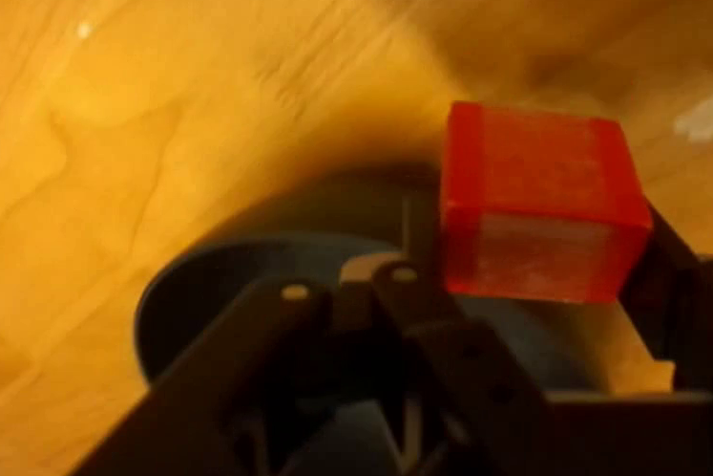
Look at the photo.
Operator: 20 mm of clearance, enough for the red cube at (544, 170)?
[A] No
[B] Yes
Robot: A
